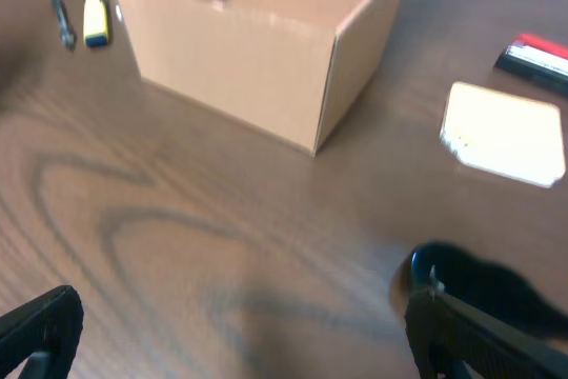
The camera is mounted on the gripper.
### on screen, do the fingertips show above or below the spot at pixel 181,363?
Above

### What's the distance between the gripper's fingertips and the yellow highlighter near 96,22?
Approx. 39.7 centimetres

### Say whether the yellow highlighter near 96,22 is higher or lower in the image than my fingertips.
Higher

